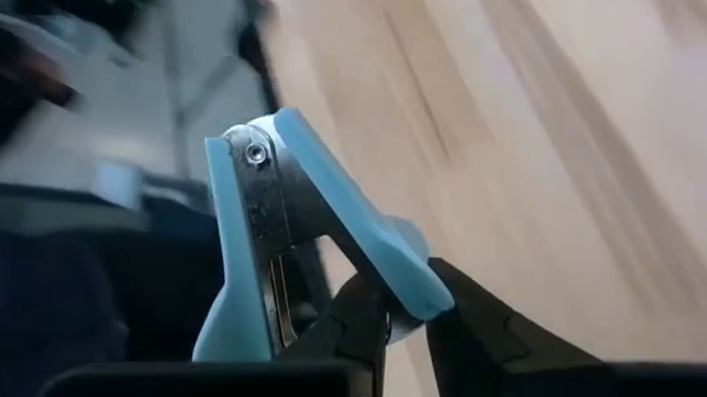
Operator: the depth at the spot at pixel (413, 60)? I need it in m.
Robot: 0.247
Operator: Which is nearest the camera out of the light blue stapler remover at pixel (287, 236) and the spot at pixel (651, 220)?
Robot: light blue stapler remover at pixel (287, 236)
Operator: Camera-wise, the spot at pixel (330, 334) or the spot at pixel (480, 76), which is closer?
Robot: spot at pixel (330, 334)
Operator: The spot at pixel (317, 117) — depth? I need it in m.
Robot: 0.302
Operator: Is the spot at pixel (694, 183) out past 0.2 meters from the camera? (yes/no)
Robot: no
